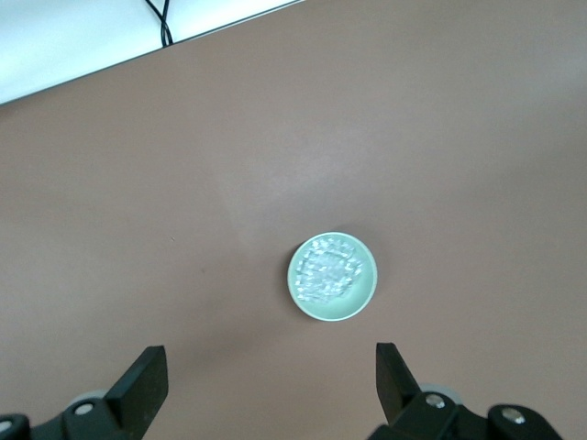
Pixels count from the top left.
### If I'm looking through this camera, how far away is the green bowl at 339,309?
55.5 centimetres

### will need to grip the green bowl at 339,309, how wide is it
13.6 centimetres

